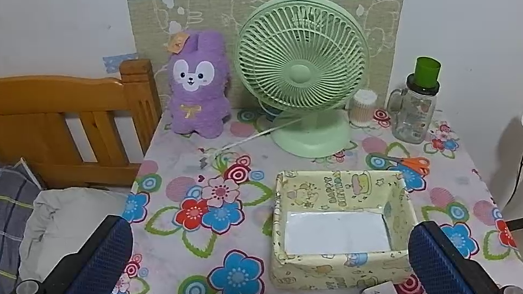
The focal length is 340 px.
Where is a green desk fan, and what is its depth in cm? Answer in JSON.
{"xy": [302, 48], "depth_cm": 48.0}
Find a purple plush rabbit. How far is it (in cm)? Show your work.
Location: (199, 104)
Edges: (196, 32), (200, 134)
Size in the image = √((200 - 196)² + (134 - 32)²) = 102 px
True size ≈ 21.6 cm
Depth = focal length × true size / size in the image = 340 × 21.6 / 102 = 72.0 cm
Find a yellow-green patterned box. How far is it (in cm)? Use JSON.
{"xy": [317, 190], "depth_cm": 50.9}
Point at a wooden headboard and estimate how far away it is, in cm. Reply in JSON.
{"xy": [20, 114], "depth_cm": 76.7}
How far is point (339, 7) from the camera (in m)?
0.466
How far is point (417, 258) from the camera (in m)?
0.100
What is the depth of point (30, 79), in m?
0.702
